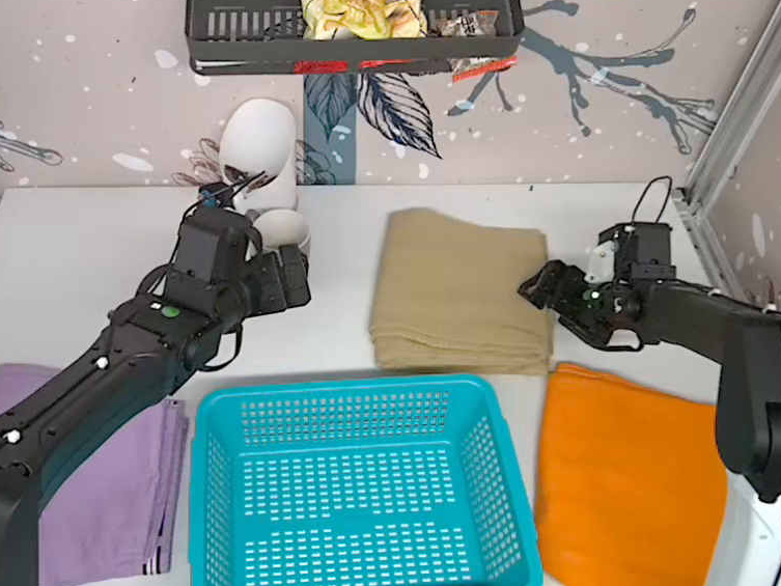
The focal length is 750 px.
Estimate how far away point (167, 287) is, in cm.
69.1
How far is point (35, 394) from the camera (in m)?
0.540
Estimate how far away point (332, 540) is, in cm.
88.3
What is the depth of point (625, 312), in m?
0.812
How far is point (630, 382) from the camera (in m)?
0.998
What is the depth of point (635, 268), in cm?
85.8
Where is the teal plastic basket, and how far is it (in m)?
(305, 511), 0.904 m
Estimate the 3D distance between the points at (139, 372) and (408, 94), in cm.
72.9
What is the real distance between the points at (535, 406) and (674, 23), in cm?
58.2
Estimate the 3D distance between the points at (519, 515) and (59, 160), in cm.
87.4
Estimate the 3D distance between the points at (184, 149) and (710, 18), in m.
0.800
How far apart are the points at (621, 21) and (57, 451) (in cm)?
95.4
